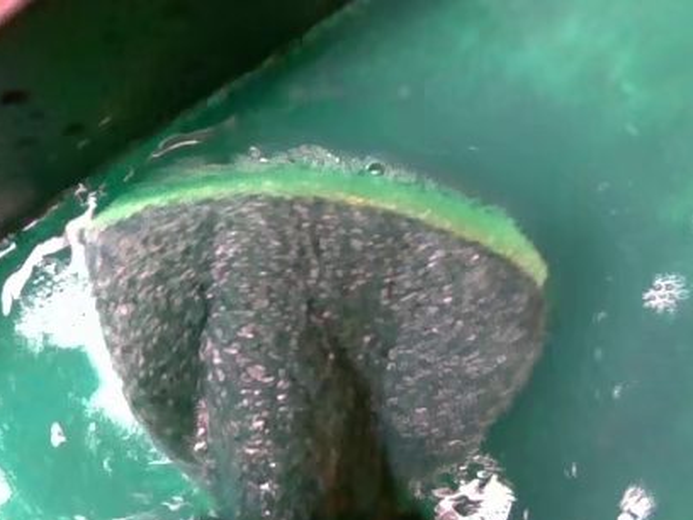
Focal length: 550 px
[request] How wide is the green sponge @ (318,294) where the fingers would close on it?
[reply] 6.0 cm
[request] Compute the depth of the green sponge @ (318,294) in camera coordinates.
[reply] 7.7 cm
